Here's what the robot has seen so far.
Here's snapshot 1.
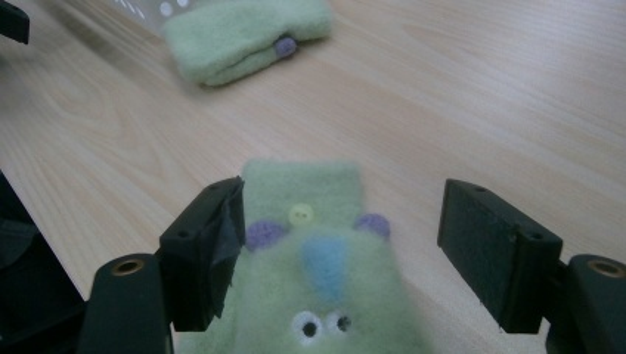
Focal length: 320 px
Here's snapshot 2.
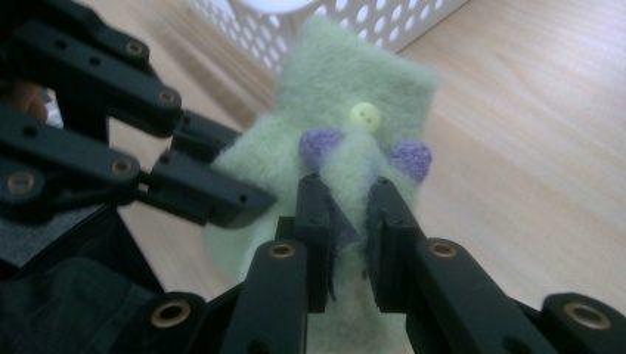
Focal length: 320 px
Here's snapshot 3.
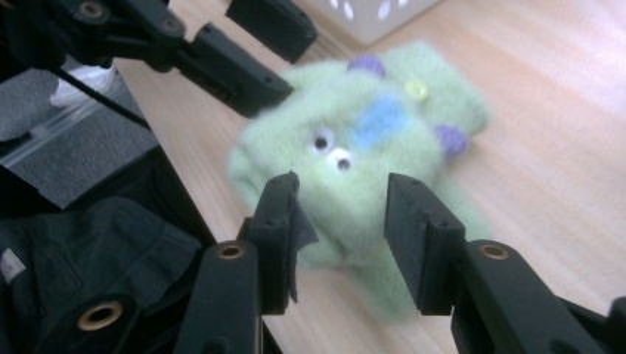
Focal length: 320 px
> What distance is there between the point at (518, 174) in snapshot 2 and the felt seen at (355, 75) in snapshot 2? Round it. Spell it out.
thirteen centimetres
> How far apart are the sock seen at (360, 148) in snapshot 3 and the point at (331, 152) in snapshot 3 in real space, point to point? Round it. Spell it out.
one centimetre
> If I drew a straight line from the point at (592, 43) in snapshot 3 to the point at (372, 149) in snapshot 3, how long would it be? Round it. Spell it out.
sixteen centimetres
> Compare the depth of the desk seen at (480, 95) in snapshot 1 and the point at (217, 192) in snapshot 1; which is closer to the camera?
the point at (217, 192) in snapshot 1
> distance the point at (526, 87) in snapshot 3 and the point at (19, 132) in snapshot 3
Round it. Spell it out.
one hundred fifty-four centimetres
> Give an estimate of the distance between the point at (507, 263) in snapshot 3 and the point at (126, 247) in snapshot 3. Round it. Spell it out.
twenty-seven centimetres
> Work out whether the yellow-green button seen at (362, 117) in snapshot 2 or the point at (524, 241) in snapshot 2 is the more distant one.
the point at (524, 241) in snapshot 2
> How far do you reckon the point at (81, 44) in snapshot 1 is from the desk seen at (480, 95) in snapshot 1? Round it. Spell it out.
thirty-one centimetres
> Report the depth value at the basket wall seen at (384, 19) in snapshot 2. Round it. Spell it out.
nineteen centimetres
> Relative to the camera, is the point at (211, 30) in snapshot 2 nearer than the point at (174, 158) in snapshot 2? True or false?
false
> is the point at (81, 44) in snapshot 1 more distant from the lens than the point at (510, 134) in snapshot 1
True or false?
true
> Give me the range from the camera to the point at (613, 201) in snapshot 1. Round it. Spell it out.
fourteen centimetres
